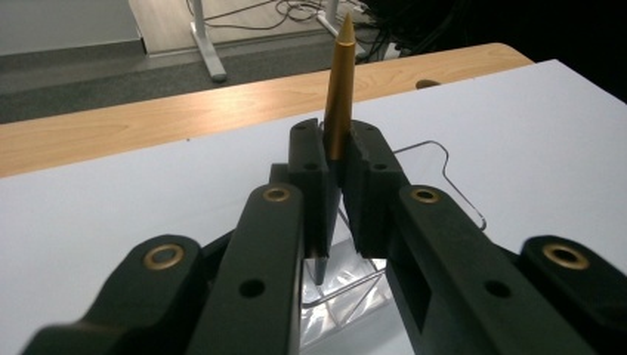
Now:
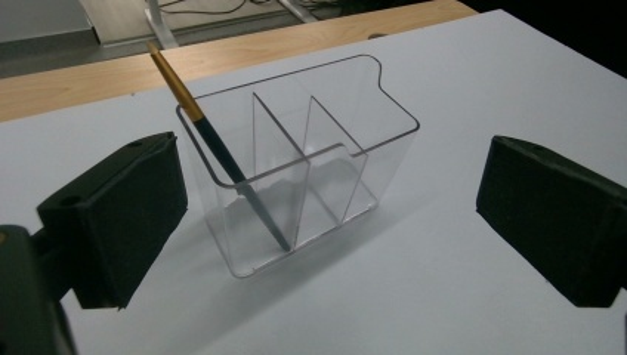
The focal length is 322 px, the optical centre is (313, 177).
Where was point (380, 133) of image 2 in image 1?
hidden
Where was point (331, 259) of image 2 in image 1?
[378, 340]
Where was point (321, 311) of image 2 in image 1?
out of view
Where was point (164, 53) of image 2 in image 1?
[217, 92]
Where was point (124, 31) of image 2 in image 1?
[170, 42]
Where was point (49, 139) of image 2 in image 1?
[110, 185]
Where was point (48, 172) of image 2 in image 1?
[108, 220]
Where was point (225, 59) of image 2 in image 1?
[275, 102]
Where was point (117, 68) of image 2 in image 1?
[173, 107]
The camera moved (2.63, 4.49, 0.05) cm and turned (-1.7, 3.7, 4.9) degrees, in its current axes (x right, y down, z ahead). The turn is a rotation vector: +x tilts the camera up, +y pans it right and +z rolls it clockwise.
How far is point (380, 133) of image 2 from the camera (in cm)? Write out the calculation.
In image 1: hidden, so can't triangulate
Depth ~ 22.3 cm
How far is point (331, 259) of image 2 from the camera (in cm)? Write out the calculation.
In image 1: (378, 340)
Lens distortion: small
Corrected for the turn = (378, 340) rotated by (1.7, -3.7, -4.9) degrees = (369, 321)
Parallax in y = 321 - 259 = 62 px
Pixels from centre = 321 - 177 = 144 px
Depth = (focal length * move down - pixels from centre * move ahead) / parallax = (322 * 4.49 - 144 * 0.05) / 62 = (1445.78 - 7.2) / 62 = 1438.58 / 62 = 23.2 cm
